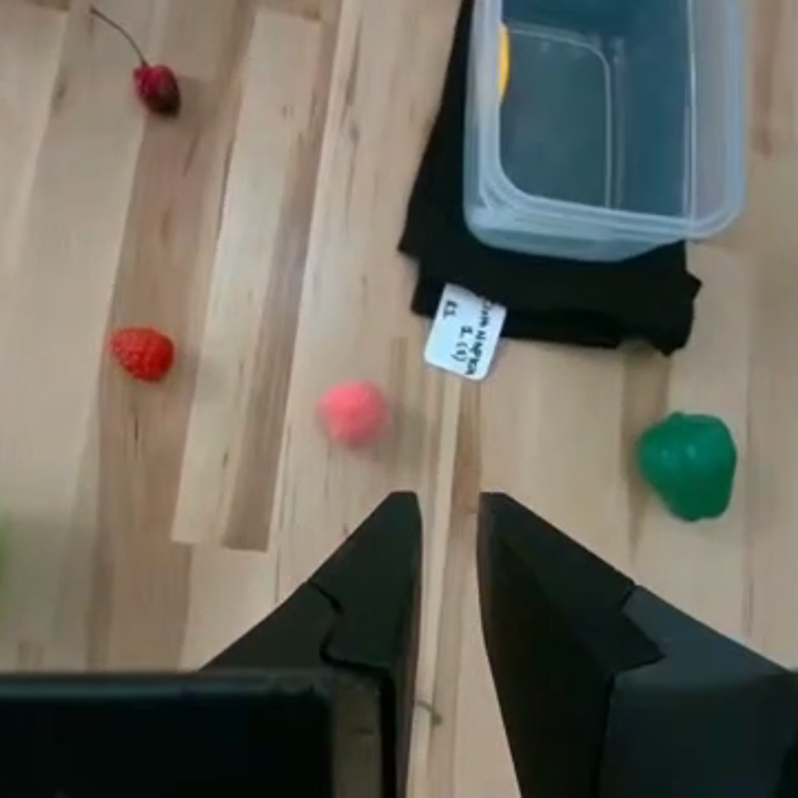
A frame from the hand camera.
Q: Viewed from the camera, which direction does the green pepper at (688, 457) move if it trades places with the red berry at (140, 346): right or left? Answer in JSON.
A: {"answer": "left"}
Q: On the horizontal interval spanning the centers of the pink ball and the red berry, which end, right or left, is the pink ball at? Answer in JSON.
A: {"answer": "right"}
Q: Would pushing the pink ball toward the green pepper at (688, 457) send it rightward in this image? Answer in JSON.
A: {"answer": "yes"}
